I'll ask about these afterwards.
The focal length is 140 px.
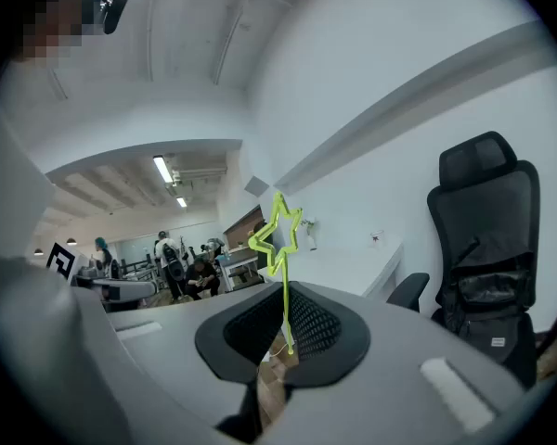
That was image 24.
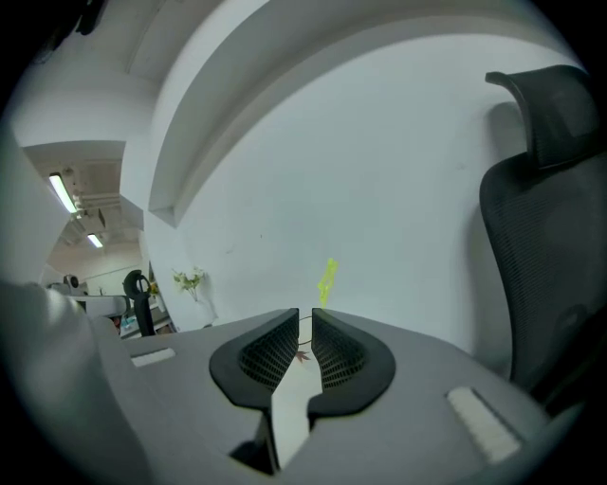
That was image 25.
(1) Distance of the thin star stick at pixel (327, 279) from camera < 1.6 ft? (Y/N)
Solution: Y
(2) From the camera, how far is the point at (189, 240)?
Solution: 2 ft
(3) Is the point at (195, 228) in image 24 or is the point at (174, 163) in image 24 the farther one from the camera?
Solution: the point at (195, 228) in image 24
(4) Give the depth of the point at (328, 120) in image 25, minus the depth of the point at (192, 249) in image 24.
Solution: -19 ft
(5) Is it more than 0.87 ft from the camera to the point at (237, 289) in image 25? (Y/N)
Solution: Y
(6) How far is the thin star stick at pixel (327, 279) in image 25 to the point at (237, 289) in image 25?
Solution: 1 ft
